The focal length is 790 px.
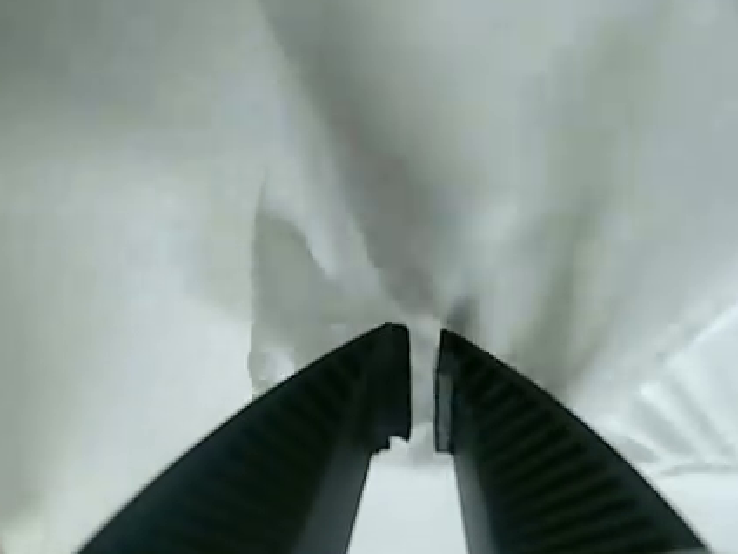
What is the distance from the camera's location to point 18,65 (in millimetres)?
142

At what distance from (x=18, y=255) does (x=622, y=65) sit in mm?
121

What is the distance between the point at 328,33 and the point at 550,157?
4.5cm

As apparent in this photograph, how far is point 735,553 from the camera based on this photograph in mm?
185

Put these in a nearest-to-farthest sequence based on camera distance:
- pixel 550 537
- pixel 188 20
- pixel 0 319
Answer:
1. pixel 550 537
2. pixel 188 20
3. pixel 0 319

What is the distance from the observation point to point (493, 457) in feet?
0.34

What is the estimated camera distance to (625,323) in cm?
15.4

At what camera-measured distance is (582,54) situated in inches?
5.09

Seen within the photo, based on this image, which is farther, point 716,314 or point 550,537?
point 716,314

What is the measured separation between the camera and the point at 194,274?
0.528 feet

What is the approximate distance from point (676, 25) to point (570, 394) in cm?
7.7

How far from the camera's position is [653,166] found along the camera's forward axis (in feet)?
0.45

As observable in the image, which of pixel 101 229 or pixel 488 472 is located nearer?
pixel 488 472

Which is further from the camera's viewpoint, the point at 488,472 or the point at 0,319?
the point at 0,319

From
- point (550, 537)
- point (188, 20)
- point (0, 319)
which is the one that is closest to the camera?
point (550, 537)

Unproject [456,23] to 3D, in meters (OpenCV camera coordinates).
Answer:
(0.015, -0.042, 0.129)

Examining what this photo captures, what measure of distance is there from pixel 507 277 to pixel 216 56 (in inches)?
2.64

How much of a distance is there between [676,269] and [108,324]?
11.5 centimetres

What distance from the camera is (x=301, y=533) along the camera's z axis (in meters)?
0.09

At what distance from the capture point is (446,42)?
13.1 centimetres

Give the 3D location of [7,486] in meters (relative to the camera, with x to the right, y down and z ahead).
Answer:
(-0.086, 0.050, 0.199)

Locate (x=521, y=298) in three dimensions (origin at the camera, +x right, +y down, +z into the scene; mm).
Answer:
(30, 4, 154)

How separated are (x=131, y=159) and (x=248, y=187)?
22mm
